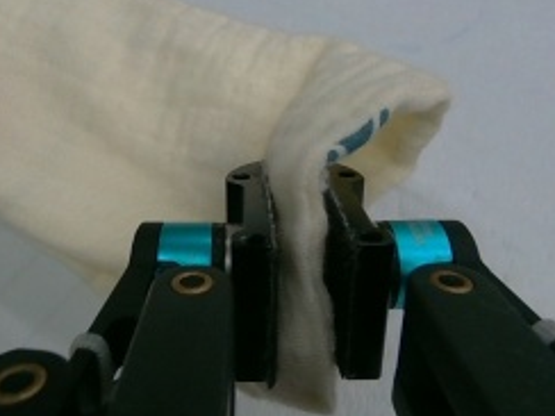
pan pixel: not in frame
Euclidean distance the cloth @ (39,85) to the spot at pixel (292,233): 7.6 cm
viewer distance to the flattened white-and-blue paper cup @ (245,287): not in view
